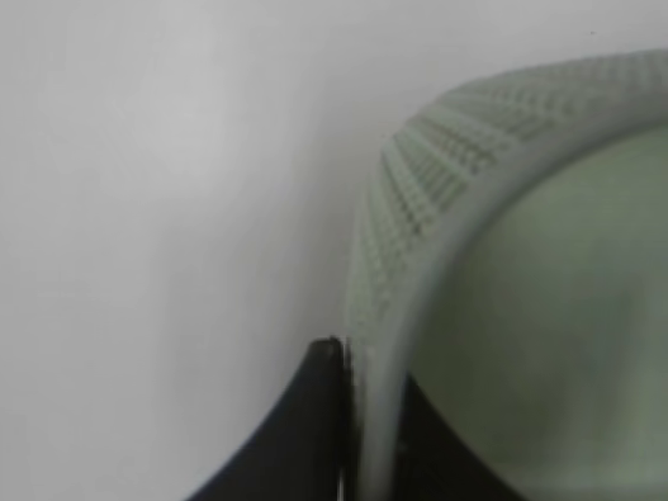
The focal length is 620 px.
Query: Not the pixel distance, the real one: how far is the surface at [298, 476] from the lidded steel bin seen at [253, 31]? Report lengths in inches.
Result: can't see any lidded steel bin
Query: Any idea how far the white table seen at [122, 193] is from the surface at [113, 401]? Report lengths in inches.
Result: 2.8
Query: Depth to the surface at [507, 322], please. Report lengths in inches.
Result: 6.6
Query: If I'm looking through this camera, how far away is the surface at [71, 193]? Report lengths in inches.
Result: 7.8
